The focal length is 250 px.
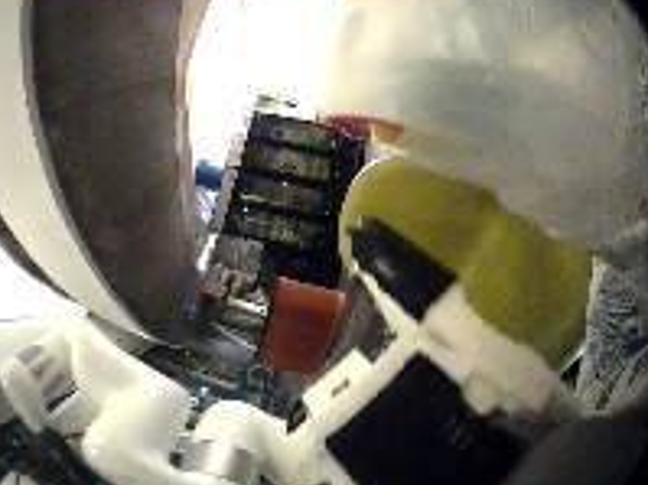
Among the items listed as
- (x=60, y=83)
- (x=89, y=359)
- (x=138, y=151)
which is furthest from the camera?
(x=138, y=151)

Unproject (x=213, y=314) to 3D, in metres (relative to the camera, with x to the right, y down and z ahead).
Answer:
(-2.484, 1.715, 5.223)

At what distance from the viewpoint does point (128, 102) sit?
1.379m

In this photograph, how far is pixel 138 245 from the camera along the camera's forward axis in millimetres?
2112

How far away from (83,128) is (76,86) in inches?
12.04

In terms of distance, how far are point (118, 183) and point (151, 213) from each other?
67.7cm

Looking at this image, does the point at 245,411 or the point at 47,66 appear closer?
the point at 245,411

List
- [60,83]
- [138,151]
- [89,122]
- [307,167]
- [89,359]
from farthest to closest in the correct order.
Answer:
1. [307,167]
2. [138,151]
3. [89,122]
4. [60,83]
5. [89,359]

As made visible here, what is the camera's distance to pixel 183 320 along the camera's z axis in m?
3.994

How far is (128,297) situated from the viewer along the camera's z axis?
2.135 meters

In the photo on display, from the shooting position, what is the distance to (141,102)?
1.536 meters

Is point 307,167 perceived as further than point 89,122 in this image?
Yes

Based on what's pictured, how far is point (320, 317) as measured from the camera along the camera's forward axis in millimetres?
2728

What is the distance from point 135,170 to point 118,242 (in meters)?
0.715

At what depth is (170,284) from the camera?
3.159 m

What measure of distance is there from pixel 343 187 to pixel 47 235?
3.490m

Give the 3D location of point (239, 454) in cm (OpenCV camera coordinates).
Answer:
(-7.4, 23.7, 21.0)

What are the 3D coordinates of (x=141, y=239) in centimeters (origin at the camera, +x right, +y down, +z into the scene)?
(-191.3, -2.5, 215.0)

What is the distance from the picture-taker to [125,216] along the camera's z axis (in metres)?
1.784

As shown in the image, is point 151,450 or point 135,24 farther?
point 135,24

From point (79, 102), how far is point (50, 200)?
70.3 centimetres

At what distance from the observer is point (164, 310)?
3.133 m

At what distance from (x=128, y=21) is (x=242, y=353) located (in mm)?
6045
